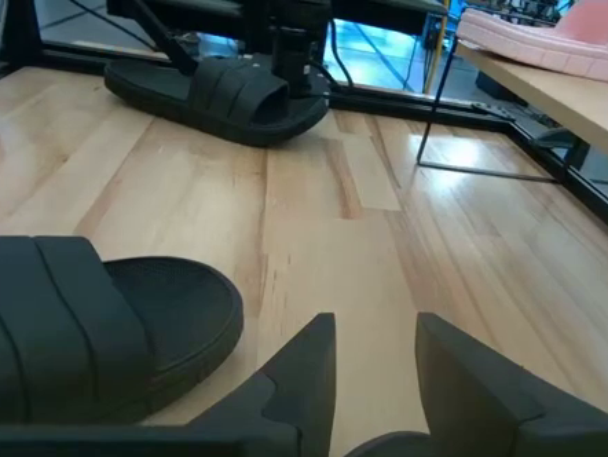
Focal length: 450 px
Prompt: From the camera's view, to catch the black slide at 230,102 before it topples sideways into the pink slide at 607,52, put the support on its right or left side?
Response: right

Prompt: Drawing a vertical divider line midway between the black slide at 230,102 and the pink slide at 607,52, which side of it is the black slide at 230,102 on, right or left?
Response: left

